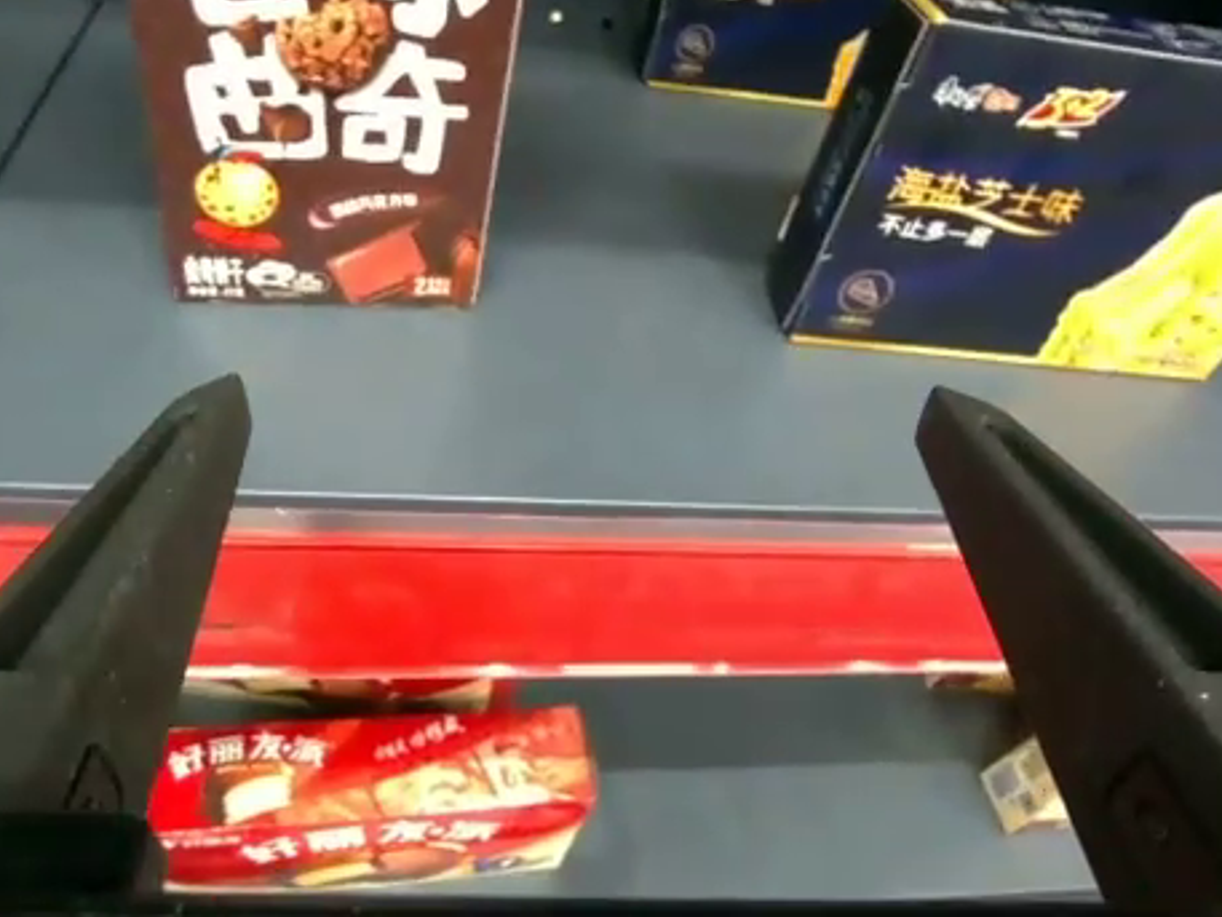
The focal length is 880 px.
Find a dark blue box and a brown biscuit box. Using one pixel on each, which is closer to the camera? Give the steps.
Dark blue box: pixel (1081, 209), depth: about 26.3 cm
Brown biscuit box: pixel (327, 116), depth: about 22.2 cm
Depths: 22.2 < 26.3
Closer: brown biscuit box
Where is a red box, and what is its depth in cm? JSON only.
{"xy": [370, 784], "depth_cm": 47.6}
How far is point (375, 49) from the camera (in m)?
0.213
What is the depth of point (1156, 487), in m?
0.272
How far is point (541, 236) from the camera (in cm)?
31.2
